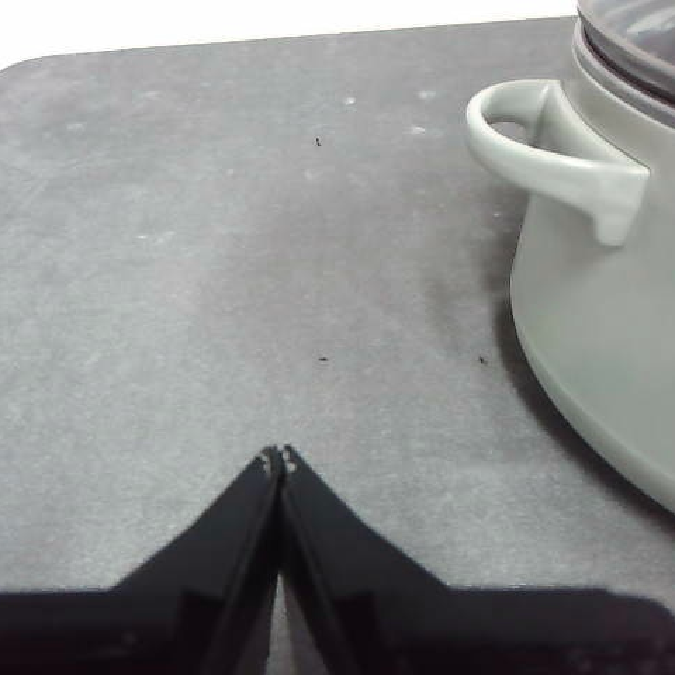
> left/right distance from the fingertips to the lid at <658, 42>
right by 154 millimeters
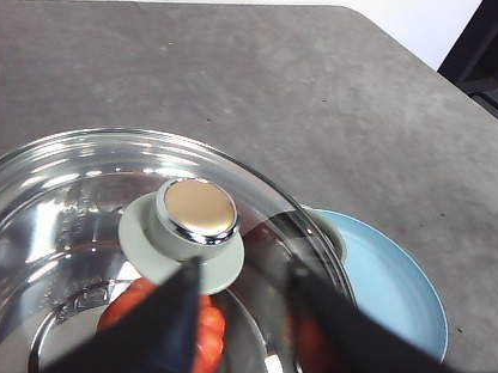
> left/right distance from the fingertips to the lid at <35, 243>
left by 133 millimeters
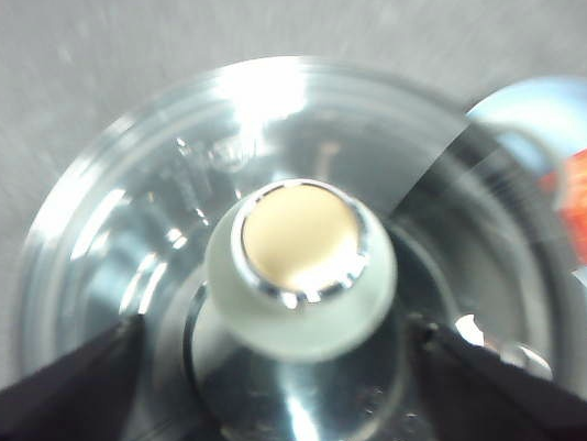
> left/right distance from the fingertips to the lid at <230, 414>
left by 28 millimeters
